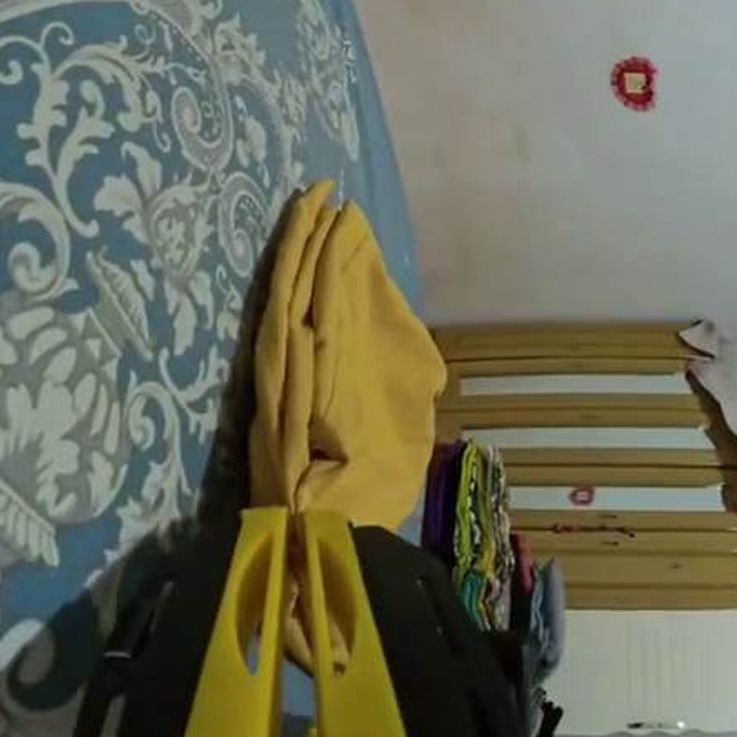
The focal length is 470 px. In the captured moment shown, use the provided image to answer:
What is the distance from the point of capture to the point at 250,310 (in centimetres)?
32.2

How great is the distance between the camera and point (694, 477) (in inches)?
93.69

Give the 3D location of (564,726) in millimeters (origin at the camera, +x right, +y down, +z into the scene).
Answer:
(913, 1413, 1500)

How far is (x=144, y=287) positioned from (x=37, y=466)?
105mm

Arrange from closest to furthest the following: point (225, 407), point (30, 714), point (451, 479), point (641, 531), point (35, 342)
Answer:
1. point (30, 714)
2. point (35, 342)
3. point (225, 407)
4. point (451, 479)
5. point (641, 531)

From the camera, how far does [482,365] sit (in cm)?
331.0

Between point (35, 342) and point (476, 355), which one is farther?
point (476, 355)

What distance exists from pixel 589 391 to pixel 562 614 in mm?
1781

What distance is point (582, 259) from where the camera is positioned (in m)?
3.09

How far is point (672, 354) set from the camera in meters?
3.07

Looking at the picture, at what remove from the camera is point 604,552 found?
7.074 ft

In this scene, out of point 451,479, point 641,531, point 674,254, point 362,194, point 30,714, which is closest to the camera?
point 30,714

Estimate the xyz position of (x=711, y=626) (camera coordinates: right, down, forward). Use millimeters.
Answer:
(1704, 1038, 1682)

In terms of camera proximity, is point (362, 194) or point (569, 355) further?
point (569, 355)

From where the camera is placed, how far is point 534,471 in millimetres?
2626

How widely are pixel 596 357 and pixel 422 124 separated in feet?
6.12

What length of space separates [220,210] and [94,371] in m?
0.17

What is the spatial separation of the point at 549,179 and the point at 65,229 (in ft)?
10.05

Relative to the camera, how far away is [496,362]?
3301 mm

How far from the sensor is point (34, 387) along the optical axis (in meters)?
0.13

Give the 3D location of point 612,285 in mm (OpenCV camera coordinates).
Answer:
(1713, -672, 3179)

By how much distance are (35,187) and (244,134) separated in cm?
23.0

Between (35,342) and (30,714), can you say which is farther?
(35,342)
